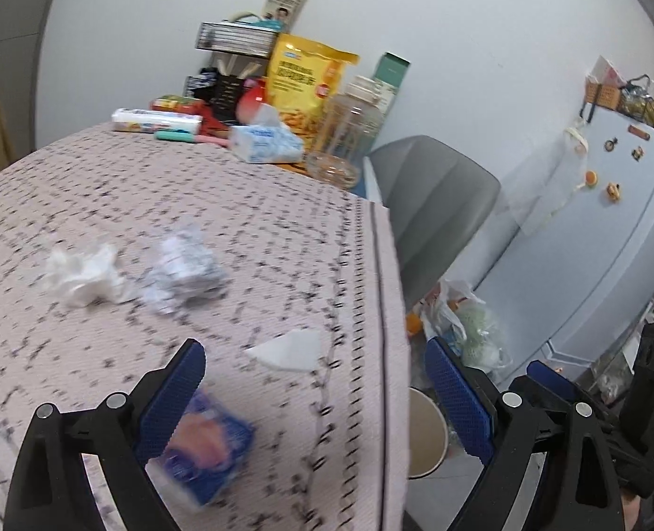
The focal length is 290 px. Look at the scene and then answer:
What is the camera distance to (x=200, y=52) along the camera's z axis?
77.1 centimetres

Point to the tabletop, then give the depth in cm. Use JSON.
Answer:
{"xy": [266, 223], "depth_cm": 37.9}

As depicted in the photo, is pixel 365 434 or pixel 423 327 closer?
pixel 365 434

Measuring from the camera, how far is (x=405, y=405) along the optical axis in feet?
0.795

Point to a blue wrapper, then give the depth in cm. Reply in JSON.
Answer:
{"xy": [207, 449], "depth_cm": 14.0}

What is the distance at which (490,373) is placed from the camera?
87.8 cm

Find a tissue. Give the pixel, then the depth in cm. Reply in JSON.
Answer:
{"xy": [82, 273], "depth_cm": 17.0}

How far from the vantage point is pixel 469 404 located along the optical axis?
0.074 m

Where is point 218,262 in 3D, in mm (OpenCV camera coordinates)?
(-114, -3, 290)

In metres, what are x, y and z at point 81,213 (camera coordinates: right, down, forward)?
(-0.295, -0.063, 0.253)

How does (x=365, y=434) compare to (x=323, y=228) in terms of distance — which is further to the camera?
(x=323, y=228)

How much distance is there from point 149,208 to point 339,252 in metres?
0.258

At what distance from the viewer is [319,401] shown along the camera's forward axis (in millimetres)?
215

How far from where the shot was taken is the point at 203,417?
153mm

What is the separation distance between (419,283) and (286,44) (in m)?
0.699

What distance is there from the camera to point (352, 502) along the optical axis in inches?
6.12

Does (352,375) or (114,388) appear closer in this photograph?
(114,388)

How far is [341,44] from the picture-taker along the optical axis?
752 mm

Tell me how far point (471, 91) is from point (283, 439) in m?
1.091

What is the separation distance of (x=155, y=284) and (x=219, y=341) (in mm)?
71
